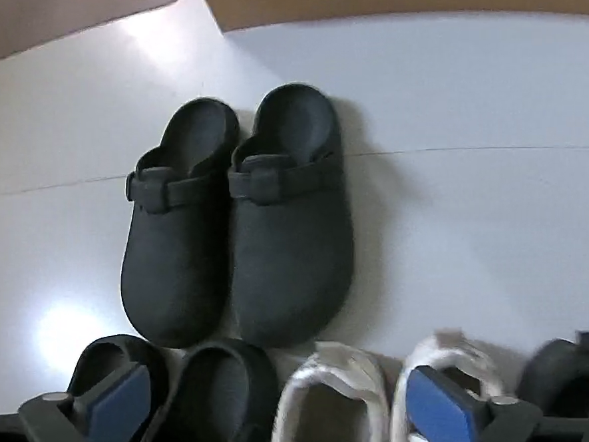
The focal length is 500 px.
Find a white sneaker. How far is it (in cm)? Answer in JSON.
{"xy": [329, 431], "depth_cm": 39.7}
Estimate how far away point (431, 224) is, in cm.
48.6
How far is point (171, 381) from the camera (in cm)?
49.3
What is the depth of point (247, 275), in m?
0.45
